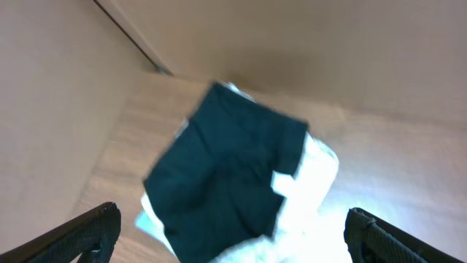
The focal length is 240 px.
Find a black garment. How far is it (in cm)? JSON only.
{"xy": [216, 203], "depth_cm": 35.7}
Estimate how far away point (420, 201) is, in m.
0.408
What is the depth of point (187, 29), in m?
0.390
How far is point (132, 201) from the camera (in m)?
0.489
